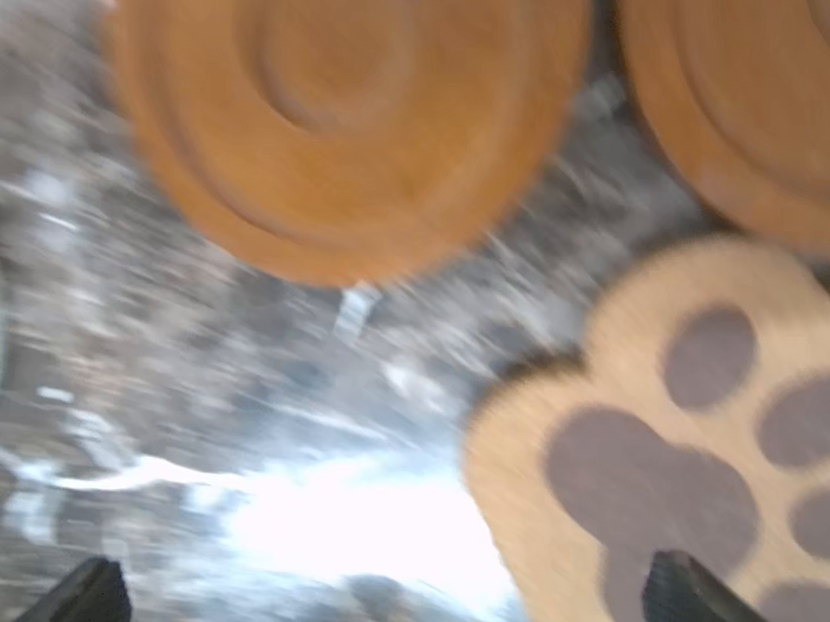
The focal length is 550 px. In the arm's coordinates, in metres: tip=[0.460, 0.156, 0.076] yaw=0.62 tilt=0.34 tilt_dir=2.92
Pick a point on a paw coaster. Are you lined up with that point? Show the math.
Paw coaster: at (765, 431)
Where the gripper would land: (429, 426)
Gap right in the picture: about 0.080 m
Gap up in the picture: about 0.008 m
Picture right, in the arm's axes = (cos(yaw), sin(yaw)) = (cos(0.62), sin(0.62)) = (0.814, 0.581)
Picture up, in the arm's axes = (-sin(yaw), cos(yaw)) = (-0.581, 0.814)
Move = gap right * picture right + gap up * picture up = 0.080 * (0.814, 0.581) + 0.008 * (-0.581, 0.814) = (0.060, 0.053) m
New position = tip + move = (0.460, 0.156) + (0.060, 0.053) = (0.520, 0.209) m
Length of the move = sqrt(0.060^2 + 0.053^2) = 0.080 m
Lined up (within 0.02 m)? 0.080 >= 0.02, so no
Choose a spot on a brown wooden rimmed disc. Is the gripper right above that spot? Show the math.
Brown wooden rimmed disc: at (347, 26)
Where the gripper would land: (429, 426)
Gap right in the picture: about -0.018 m
Gap up in the picture: about 0.093 m
Picture right, in the arm's axes = (cos(yaw), sin(yaw)) = (cos(0.62), sin(0.62)) = (0.814, 0.581)
Picture up, in the arm's axes = (-sin(yaw), cos(yaw)) = (-0.581, 0.814)
Move = gap right * picture right + gap up * picture up = -0.018 * (0.814, 0.581) + 0.093 * (-0.581, 0.814) = (-0.069, 0.065) m
New position = tip + move = (0.460, 0.156) + (-0.069, 0.065) = (0.391, 0.221) m
Length of the move = sqrt((-0.069)^2 + 0.065^2) = 0.095 m
Lined up (within 0.02 m)? 0.095 >= 0.02, so no
